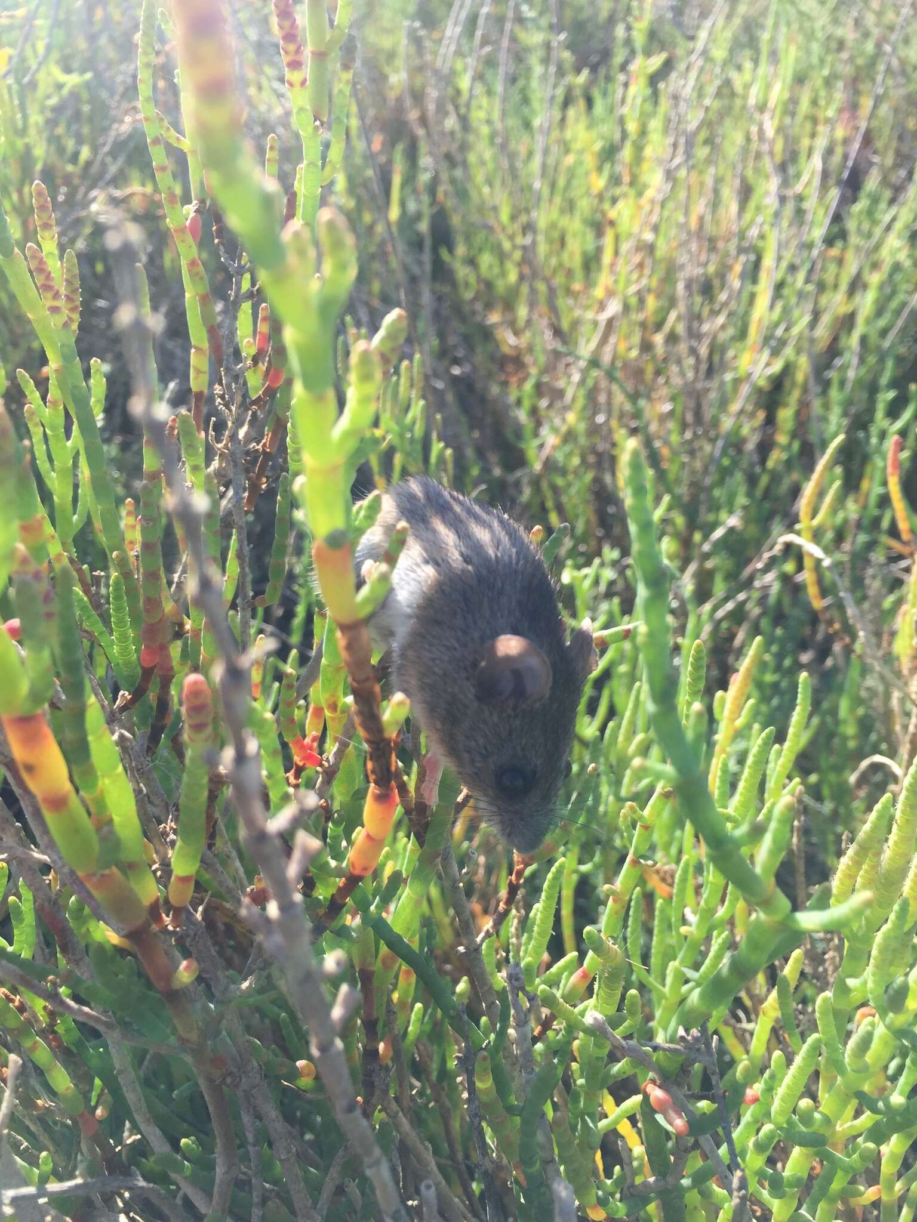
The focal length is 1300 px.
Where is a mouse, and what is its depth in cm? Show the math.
Location: (479, 651)
Edge pixels: (421, 475), (542, 842)
Size in the image = √((542 - 421)² + (842 - 475)²) = 386 px
Physical size ≈ 5.8 cm
Distance from the camera = focal length · physical size / size in the image = 1300 · 5.8 / 386 = 19.5 cm
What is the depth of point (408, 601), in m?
0.21
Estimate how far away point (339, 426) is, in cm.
10.6
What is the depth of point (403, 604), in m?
0.21
